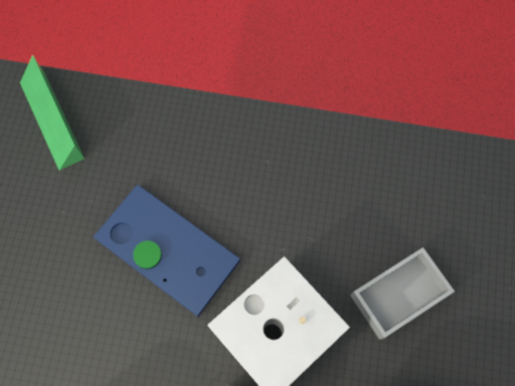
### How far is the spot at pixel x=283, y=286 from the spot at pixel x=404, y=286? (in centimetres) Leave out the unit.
17

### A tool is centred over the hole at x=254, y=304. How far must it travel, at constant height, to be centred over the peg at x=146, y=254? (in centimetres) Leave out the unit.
15

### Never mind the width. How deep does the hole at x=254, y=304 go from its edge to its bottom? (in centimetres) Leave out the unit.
1

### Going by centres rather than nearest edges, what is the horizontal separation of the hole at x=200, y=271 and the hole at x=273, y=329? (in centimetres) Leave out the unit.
12

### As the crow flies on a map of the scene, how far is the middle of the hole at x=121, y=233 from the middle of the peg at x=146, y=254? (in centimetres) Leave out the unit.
5

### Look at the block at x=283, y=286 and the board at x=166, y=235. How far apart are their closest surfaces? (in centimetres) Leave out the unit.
2

